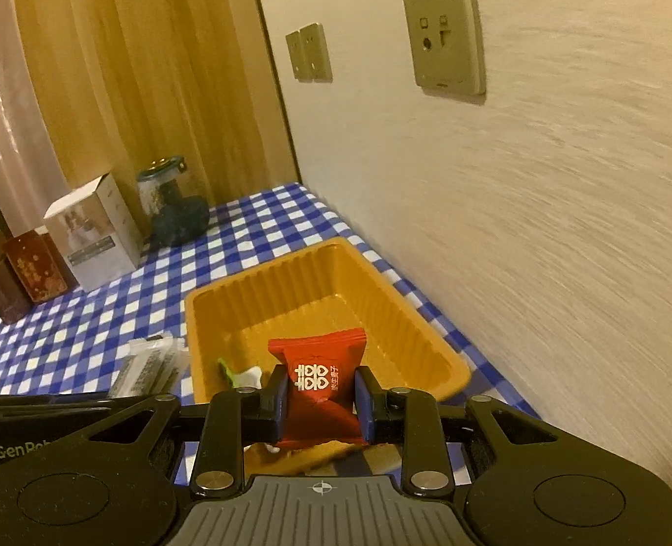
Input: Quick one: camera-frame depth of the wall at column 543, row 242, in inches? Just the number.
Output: 9.0
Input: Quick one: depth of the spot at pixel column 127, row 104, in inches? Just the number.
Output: 23.7
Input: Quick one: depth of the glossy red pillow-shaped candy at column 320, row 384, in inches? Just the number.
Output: 5.1
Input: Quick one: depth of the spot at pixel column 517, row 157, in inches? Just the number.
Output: 8.8
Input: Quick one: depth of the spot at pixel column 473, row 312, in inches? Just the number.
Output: 13.7
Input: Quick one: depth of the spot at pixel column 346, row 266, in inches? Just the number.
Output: 17.3
